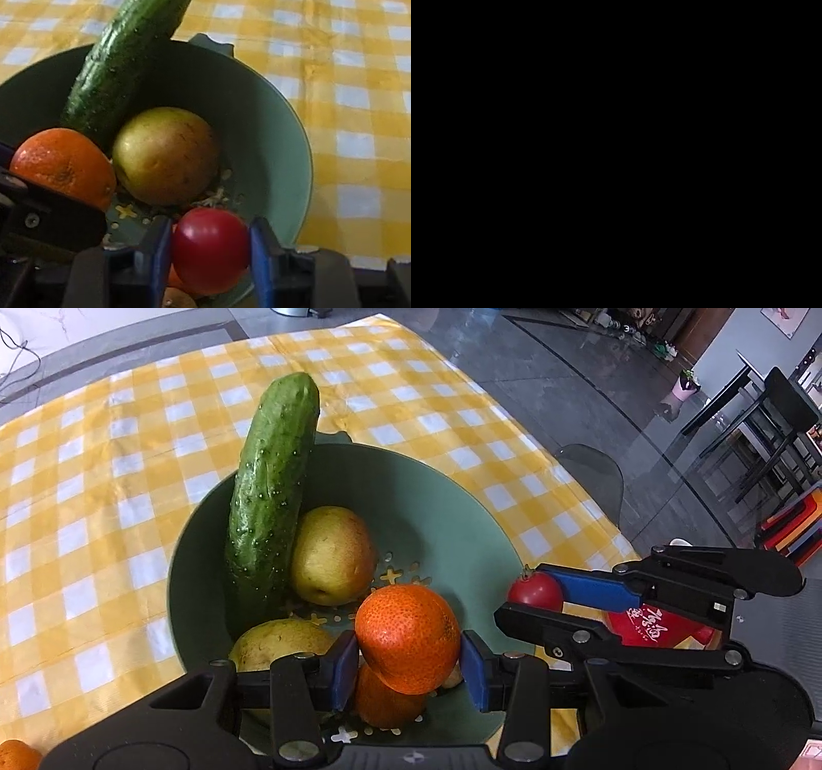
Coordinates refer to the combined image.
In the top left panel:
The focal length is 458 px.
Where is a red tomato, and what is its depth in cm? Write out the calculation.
Location: (210, 249)
Edge pixels: (210, 207), (210, 294)
Span in the image = 294 - 207 = 87 px
Actual span ≈ 2.8 cm
Distance = focal length · actual span / span in the image = 458 · 2.8 / 87 = 14.7 cm
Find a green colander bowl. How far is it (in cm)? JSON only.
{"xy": [280, 136], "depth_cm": 25.4}
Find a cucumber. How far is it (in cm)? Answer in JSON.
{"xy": [128, 57], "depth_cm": 25.7}
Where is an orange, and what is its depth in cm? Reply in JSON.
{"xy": [64, 164], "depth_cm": 16.5}
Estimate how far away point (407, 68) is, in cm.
40.1
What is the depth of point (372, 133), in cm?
34.1
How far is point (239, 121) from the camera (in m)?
0.284
